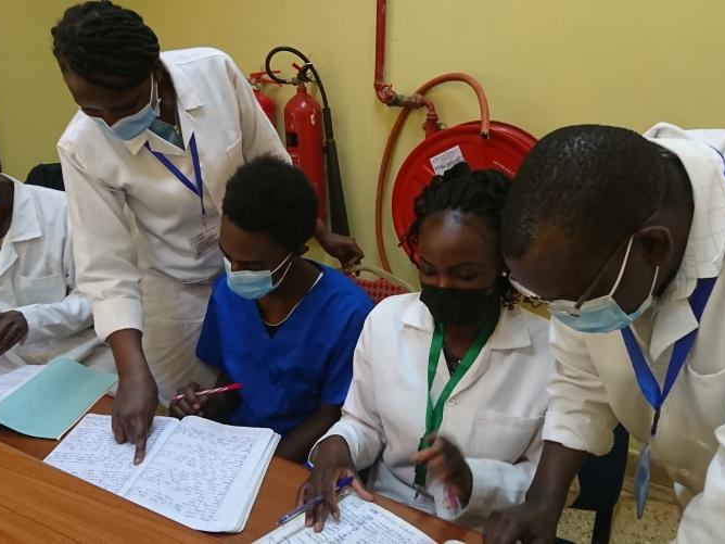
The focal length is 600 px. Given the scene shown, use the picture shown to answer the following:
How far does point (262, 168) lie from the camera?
1339mm

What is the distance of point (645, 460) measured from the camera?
973 mm

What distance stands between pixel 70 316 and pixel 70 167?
1.55ft

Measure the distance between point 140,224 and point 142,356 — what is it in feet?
1.32

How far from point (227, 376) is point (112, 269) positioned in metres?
0.38

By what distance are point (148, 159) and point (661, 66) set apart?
4.98ft

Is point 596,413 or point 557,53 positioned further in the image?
point 557,53

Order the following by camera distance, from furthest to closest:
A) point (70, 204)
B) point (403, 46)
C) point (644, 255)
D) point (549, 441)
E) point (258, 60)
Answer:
point (258, 60), point (403, 46), point (70, 204), point (549, 441), point (644, 255)

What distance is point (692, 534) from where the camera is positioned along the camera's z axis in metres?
0.72

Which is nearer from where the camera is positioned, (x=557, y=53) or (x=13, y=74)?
(x=557, y=53)

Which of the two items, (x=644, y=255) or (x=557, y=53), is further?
(x=557, y=53)

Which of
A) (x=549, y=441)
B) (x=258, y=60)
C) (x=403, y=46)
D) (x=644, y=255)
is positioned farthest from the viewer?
(x=258, y=60)

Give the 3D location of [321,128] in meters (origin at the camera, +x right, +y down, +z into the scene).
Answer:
(-0.17, -0.58, 2.43)

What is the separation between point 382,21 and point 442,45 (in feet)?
0.81

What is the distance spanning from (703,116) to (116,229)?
5.58 ft

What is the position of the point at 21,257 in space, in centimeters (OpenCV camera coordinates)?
(-98, -4, 169)

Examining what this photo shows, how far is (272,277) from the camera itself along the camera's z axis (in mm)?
1337

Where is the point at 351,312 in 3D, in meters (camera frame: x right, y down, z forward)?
(-0.03, 0.09, 1.39)

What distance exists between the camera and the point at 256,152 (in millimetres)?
1649

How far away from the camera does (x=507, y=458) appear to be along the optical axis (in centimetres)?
112

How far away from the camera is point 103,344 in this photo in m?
1.75

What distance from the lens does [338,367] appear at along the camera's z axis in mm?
1360

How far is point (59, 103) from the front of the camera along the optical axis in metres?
2.87
